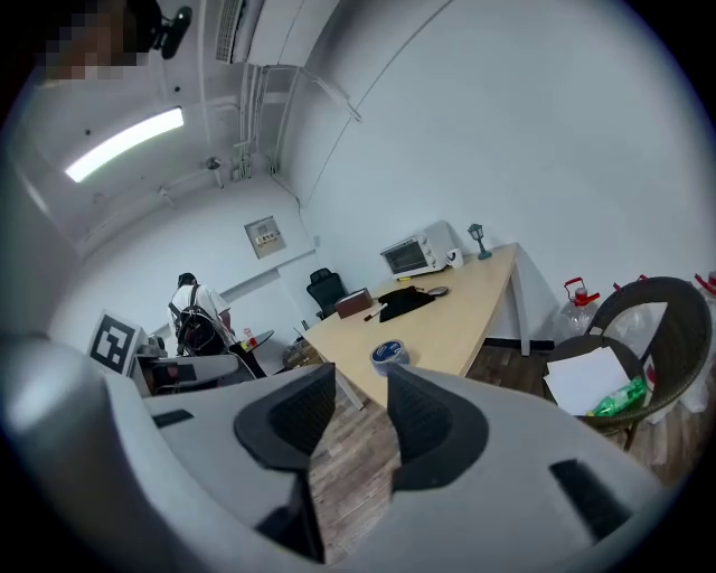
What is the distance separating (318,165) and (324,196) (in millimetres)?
381

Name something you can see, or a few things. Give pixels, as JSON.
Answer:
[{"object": "tape", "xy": [388, 356]}]

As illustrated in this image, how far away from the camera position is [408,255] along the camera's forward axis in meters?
1.023

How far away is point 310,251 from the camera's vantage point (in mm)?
2630

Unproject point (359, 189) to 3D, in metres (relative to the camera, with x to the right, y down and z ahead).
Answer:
(-0.003, -0.842, 1.434)

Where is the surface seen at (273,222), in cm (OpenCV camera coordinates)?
(-135.3, -93.4, 240.1)

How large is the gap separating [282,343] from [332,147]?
2551 mm

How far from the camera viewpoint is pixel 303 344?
2.173 m

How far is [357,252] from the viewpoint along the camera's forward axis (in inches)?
75.72

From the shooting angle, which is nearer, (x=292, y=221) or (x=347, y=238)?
(x=347, y=238)

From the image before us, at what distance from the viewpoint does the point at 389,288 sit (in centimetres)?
115.3

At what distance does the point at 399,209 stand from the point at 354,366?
113.6 centimetres

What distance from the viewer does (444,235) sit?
93.6cm

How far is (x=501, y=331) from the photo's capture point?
95.5 cm

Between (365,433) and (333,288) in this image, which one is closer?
(365,433)

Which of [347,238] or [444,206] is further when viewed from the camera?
[347,238]

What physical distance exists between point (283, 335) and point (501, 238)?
2.655 m

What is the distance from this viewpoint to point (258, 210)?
230.9 centimetres
